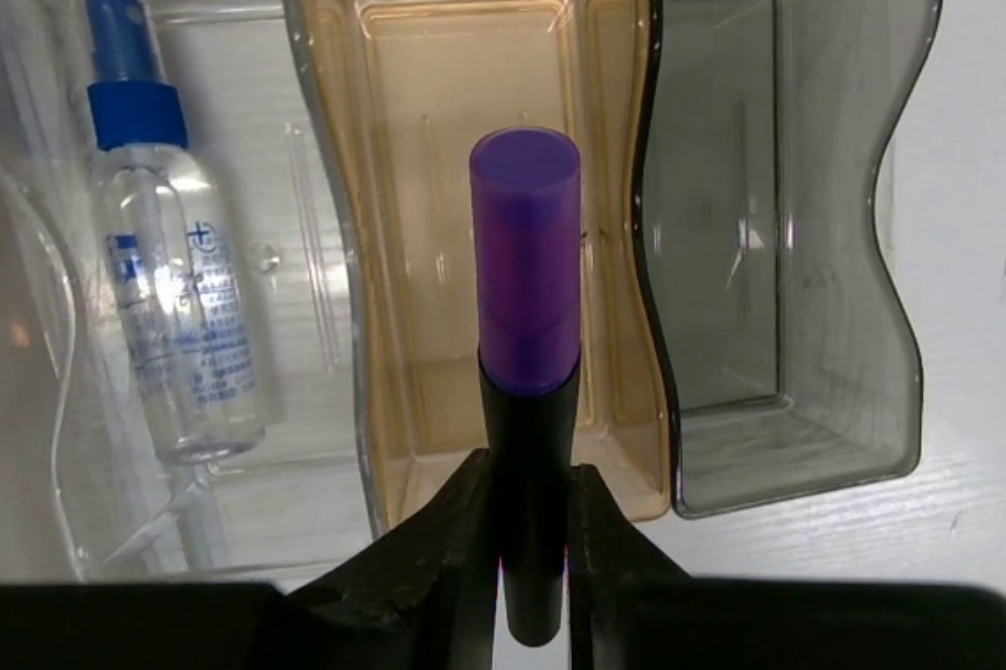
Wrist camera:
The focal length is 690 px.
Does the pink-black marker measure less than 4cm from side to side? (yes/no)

yes

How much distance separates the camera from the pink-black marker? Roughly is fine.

9cm

